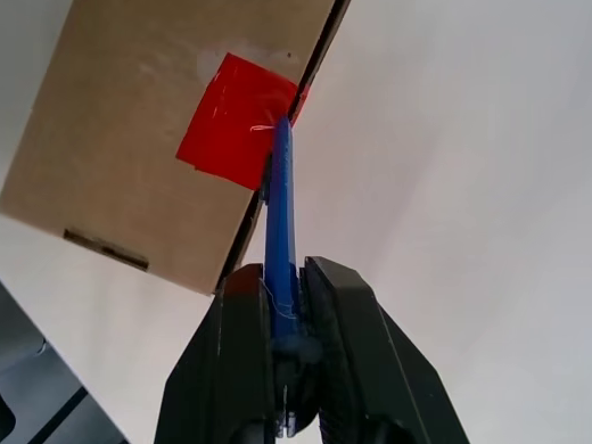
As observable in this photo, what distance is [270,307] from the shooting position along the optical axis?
79 millimetres

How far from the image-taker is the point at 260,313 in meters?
0.070

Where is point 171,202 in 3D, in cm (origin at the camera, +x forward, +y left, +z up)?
(13.3, 3.8, 0.6)

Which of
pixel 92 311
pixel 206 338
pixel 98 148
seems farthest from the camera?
pixel 92 311

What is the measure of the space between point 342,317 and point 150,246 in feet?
0.265

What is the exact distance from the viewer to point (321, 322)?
3.01 inches

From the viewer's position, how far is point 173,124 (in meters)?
0.132

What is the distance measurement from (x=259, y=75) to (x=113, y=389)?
0.176 metres

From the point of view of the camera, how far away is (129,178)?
5.15 inches

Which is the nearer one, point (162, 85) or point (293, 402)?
point (293, 402)

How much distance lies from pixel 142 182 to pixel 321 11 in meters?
0.073

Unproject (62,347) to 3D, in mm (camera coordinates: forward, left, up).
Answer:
(214, 117, -63)

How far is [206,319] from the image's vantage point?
0.071m

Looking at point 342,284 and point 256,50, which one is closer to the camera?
point 342,284

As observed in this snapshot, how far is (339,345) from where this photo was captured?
6.7 centimetres

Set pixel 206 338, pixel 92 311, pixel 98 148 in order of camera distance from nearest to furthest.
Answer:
1. pixel 206 338
2. pixel 98 148
3. pixel 92 311

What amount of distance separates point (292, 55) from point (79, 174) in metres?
0.073

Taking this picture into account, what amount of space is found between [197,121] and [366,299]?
82mm

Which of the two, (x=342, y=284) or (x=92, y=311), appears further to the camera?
(x=92, y=311)

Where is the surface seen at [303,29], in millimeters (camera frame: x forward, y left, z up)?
(135, -2, 57)

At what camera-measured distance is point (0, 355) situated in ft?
1.257

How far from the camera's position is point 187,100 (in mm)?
132
